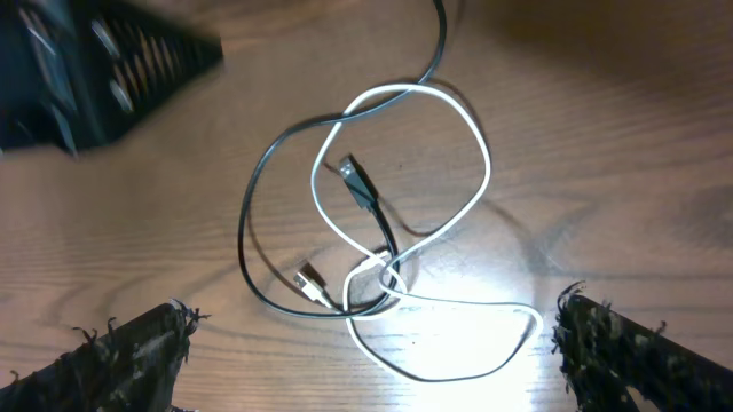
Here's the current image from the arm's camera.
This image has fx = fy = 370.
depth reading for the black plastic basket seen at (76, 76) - 5 inches
